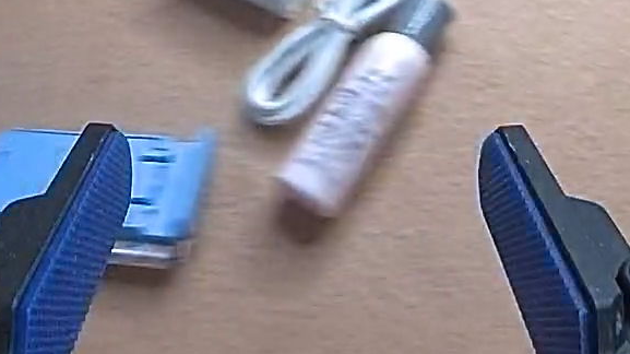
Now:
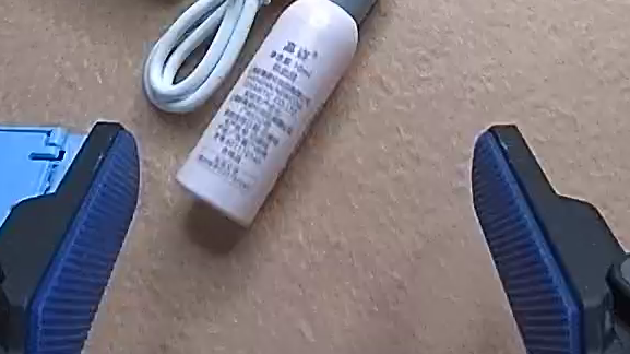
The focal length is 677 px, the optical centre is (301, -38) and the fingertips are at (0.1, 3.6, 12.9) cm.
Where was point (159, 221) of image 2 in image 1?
[251, 215]
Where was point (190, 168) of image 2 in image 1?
[291, 167]
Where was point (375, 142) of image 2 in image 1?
[437, 154]
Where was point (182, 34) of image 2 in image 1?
[278, 60]
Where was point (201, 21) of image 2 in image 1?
[295, 50]
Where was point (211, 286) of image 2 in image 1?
[296, 270]
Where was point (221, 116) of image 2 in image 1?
[315, 126]
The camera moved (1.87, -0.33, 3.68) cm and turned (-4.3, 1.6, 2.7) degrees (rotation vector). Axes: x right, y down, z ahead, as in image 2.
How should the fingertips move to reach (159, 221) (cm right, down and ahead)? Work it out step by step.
In image 1: (251, 215)
Lens distortion: too large to triangulate
Depth by eye: about 15.5 cm
Right of the camera: about -3.5 cm
Down from the camera: about 6.3 cm
Offset = (right, down, depth) - fingertips = (-3.5, 6.3, 15.5) - (0.1, 3.6, 12.9) = (-3.6, 2.7, 2.6) cm
Would the fingertips close on that exact spot? no
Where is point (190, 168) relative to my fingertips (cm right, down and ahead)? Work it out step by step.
In image 1: (291, 167)
Lens distortion: small
Without the rotation = (291, 167) rotated by (4.3, -1.6, -2.7) degrees = (281, 113)
Parallax in x = 281 - 190 = 91 px
Pixels from centre = 281 - 301 = -20 px
Depth = (focal length * move right - pixels from centre * move ahead) / parallax = (677 * 1.87 - (-20) * 3.68) / 91 = (1265.99 - (-73.6)) / 91 = 1339.59 / 91 = 14.7 cm
Right of the camera: about -2.5 cm
Down from the camera: about 4.7 cm
Offset = (right, down, depth) - fingertips = (-2.5, 4.7, 14.7) - (0.1, 3.6, 12.9) = (-2.6, 1.1, 1.8) cm
Would the fingertips close on that exact spot? maybe
